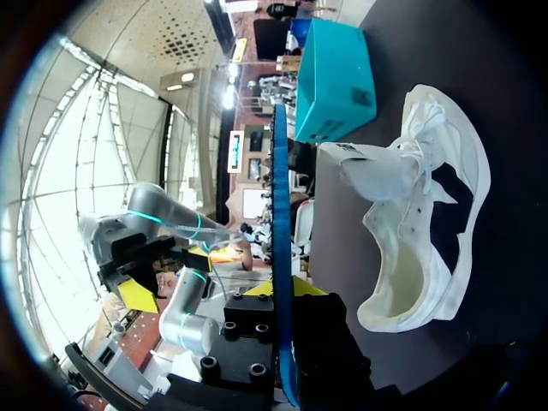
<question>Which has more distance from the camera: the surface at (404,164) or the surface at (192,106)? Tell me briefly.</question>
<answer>Farther: the surface at (192,106)</answer>
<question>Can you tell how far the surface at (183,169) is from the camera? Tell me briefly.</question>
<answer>Close to 610.5 centimetres.</answer>
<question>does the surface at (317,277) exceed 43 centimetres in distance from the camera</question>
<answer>yes</answer>
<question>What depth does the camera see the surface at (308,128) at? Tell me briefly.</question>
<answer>Estimated at 47.0 centimetres.</answer>
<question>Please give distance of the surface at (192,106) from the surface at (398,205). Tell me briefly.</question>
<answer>About 732.2 centimetres.</answer>
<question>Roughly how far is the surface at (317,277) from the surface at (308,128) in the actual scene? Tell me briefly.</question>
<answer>Somewhere around 63.4 centimetres.</answer>
